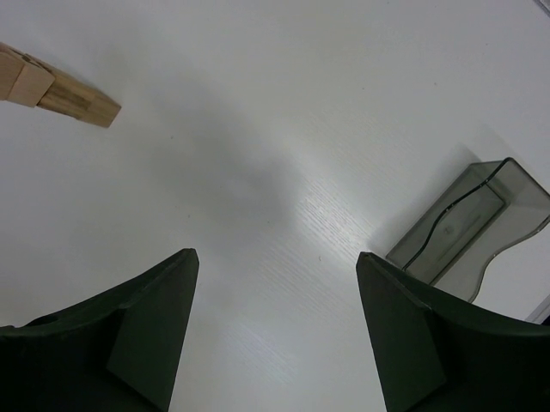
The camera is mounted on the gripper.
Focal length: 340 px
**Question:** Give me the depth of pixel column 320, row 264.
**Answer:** Around 40.2 cm.

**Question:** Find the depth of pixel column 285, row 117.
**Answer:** About 38.2 cm.

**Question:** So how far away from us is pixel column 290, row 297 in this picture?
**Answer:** About 40.5 cm.

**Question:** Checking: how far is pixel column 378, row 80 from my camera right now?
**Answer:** Looks like 38.1 cm.

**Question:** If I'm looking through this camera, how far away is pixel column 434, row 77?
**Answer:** Estimated at 38.2 cm.

